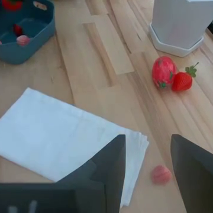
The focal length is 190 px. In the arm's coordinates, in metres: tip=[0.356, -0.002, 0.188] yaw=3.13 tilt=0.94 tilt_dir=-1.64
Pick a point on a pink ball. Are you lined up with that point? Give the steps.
Pink ball: pixel (161, 173)
Going straight down, the gripper lands at: (129, 194)
Error right in the picture ≈ 0.045 m
Error up in the picture ≈ 0.028 m
Picture right, in the arm's axes = (cos(yaw), sin(yaw)) = (cos(3.13), sin(3.13)) = (-1.000, 0.012)
Picture up, in the arm's axes = (-sin(yaw), cos(yaw)) = (-0.012, -1.000)
Move = error right * picture right + error up * picture up = 0.045 * (-1.000, 0.012) + 0.028 * (-0.012, -1.000) = (-0.045, -0.027) m
Target = tip + move = (0.356, -0.002) + (-0.045, -0.027) = (0.311, -0.029) m
Length of the move = sqrt((-0.045)^2 + (-0.027)^2) = 0.052 m
Lined up (within 0.02 m)? 0.052 >= 0.02, so no
